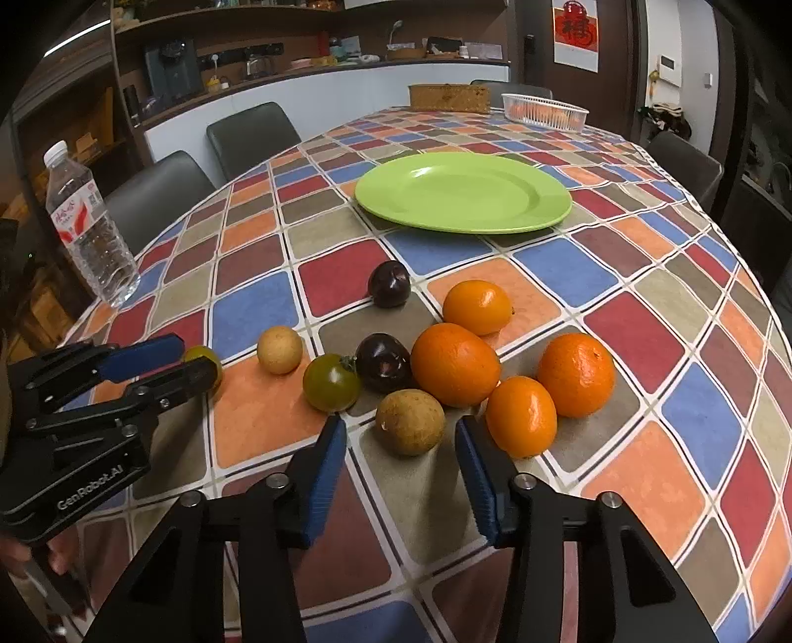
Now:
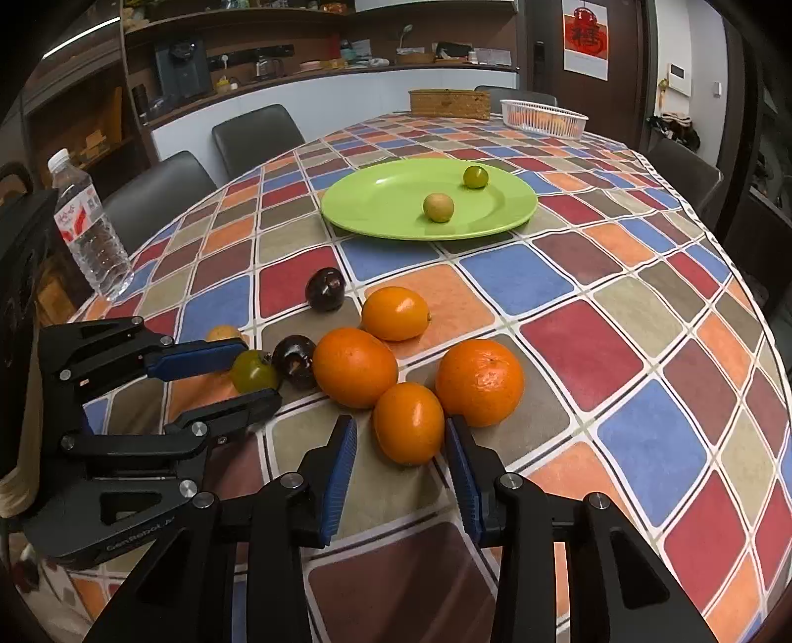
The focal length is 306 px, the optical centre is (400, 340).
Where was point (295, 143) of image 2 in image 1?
[293, 140]
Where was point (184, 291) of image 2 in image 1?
[208, 291]
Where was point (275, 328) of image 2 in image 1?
[335, 327]
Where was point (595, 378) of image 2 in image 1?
[652, 363]
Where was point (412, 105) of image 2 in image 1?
[412, 99]
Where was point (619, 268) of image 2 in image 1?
[649, 261]
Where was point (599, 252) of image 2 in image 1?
[629, 245]
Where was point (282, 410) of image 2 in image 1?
[367, 418]
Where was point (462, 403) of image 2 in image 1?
[567, 392]
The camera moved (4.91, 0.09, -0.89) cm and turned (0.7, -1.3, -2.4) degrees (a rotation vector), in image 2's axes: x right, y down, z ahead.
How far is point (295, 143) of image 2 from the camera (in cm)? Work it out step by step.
Same point in image 1: (293, 140)
Lens distortion: too large to triangulate
Estimated depth ≈ 100.4 cm
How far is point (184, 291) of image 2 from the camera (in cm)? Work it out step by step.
Same point in image 1: (208, 291)
Lens distortion: too large to triangulate
Estimated depth ≈ 24.2 cm
